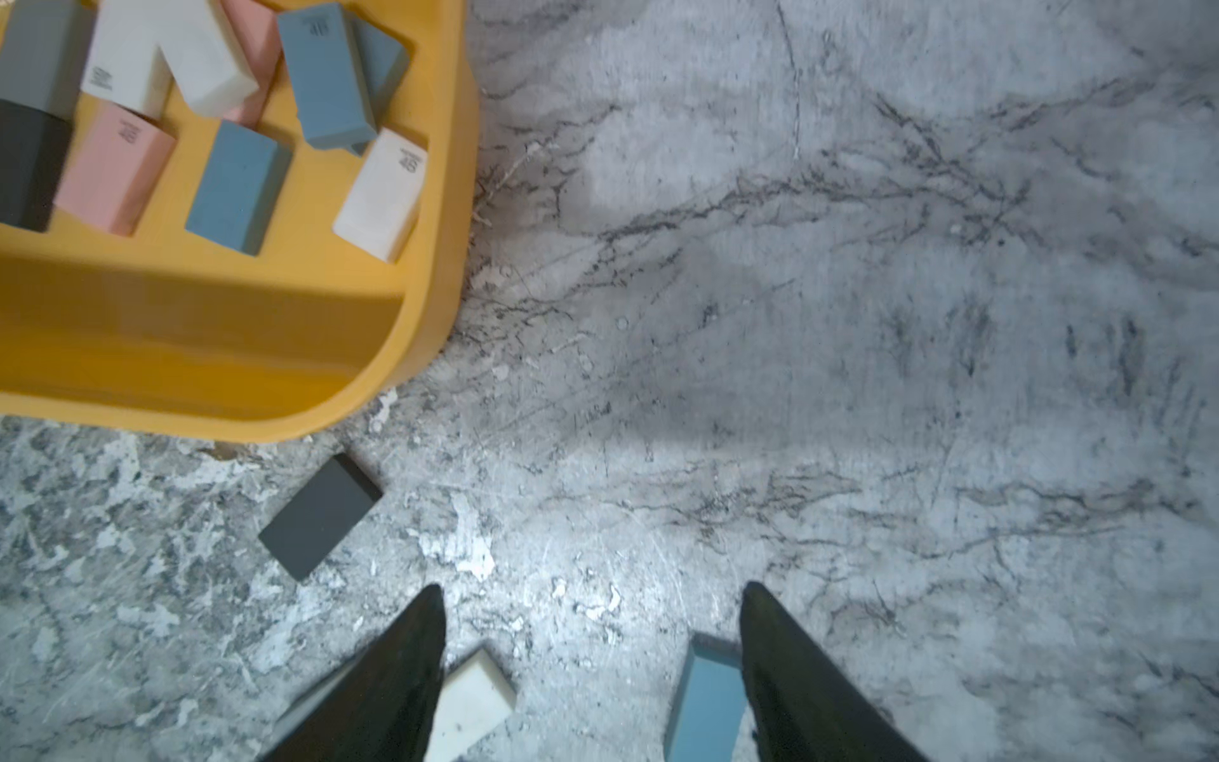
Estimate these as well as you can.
In reality, the dark grey eraser near x=319, y=525 is 1.0 in wide.
As the crow flies, the dark grey eraser near x=319, y=525 to the white eraser near x=382, y=195 is 5.0 in.
The white eraser near x=382, y=195 is at a depth of 6.7 in.
